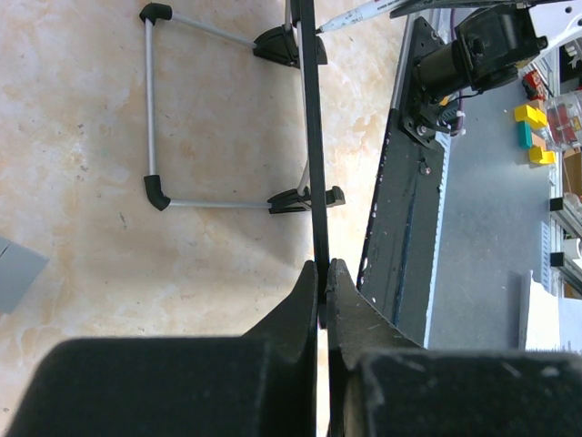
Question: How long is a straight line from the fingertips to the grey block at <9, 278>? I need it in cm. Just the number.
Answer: 16.6

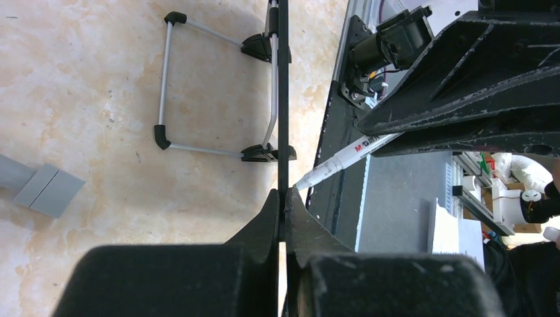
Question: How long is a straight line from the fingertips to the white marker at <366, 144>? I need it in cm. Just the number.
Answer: 5.2

